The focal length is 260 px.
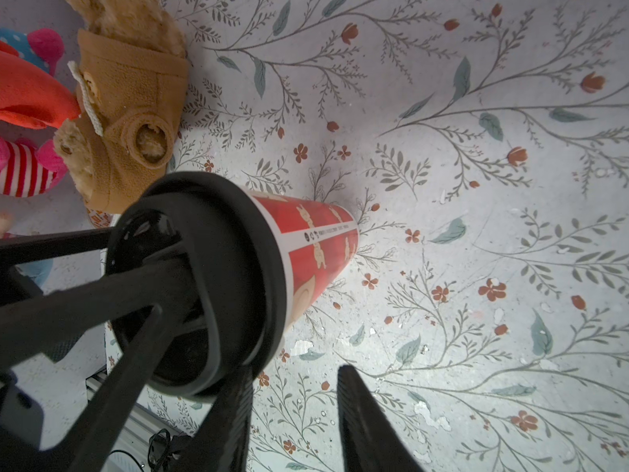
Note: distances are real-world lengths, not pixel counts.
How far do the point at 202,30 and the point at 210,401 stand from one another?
1.200 ft

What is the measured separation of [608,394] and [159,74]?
45.0 cm

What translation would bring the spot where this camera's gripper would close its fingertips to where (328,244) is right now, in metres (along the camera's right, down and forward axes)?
(0.015, -0.044, 0.061)

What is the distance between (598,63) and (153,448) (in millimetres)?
651

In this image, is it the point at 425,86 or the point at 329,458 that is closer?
the point at 425,86

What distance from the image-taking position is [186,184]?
0.10 m

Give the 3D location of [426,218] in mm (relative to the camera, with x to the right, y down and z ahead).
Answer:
(93, -14, 230)

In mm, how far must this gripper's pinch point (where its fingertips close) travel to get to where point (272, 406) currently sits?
270

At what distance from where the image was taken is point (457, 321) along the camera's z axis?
0.752ft

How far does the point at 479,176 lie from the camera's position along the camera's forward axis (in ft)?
0.69

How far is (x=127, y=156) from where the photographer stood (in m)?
0.28

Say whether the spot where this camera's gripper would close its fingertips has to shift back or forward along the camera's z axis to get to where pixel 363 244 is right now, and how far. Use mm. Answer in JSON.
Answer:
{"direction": "forward", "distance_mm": 158}

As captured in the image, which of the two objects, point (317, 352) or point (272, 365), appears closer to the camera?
point (317, 352)

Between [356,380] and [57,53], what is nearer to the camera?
[356,380]

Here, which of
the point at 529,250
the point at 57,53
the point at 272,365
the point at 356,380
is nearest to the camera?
the point at 356,380

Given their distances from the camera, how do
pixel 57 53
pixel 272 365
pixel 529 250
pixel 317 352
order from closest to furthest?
pixel 529 250
pixel 317 352
pixel 272 365
pixel 57 53

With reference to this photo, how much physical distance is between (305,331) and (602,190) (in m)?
0.26

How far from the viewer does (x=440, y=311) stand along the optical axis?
0.767 feet

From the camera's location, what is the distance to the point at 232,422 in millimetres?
69

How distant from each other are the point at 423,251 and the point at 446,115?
0.10 meters

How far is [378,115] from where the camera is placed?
0.774 ft

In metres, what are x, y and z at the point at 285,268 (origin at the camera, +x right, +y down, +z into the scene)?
(-0.012, 0.012, 0.102)

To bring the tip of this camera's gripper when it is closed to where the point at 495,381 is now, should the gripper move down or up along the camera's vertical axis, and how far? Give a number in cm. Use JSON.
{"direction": "down", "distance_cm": 5.9}

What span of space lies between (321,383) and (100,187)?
31.8 centimetres

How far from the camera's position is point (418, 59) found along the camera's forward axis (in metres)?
0.22

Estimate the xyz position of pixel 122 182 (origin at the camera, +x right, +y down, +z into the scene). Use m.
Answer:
(-0.224, -0.058, 0.290)

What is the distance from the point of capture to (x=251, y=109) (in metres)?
0.29
